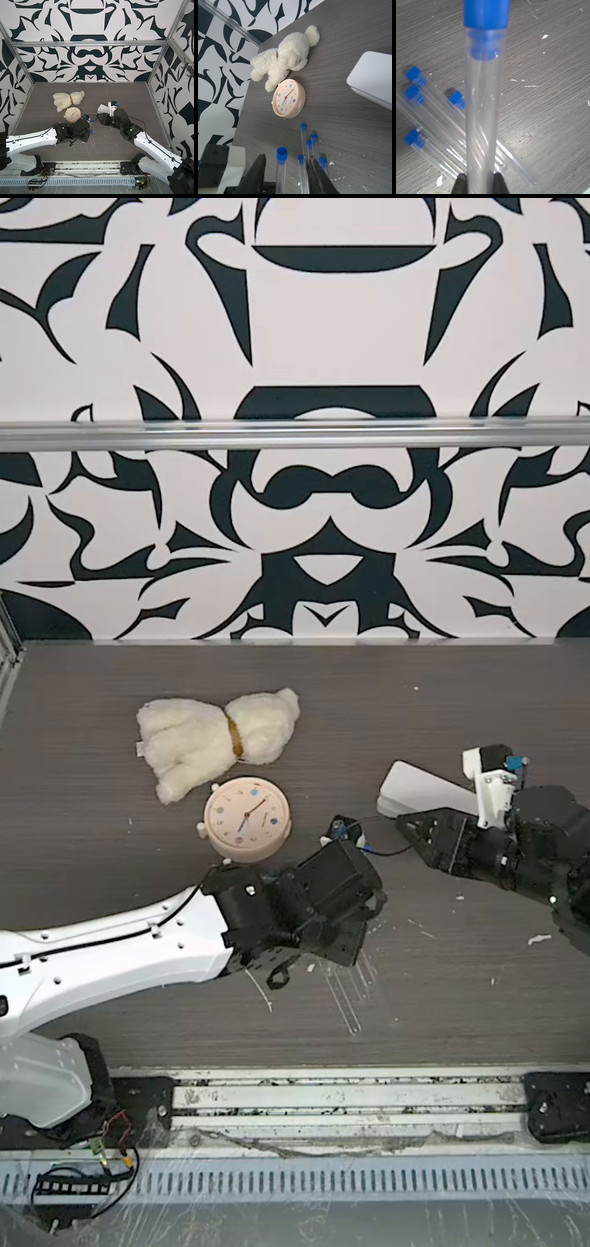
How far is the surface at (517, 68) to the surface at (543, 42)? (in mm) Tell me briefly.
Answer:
Best guess: 58 millimeters.
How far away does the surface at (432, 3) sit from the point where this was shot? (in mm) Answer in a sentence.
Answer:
The surface at (432, 3) sits about 191 millimeters away.
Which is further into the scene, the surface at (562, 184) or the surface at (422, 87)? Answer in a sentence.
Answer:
The surface at (562, 184) is farther.
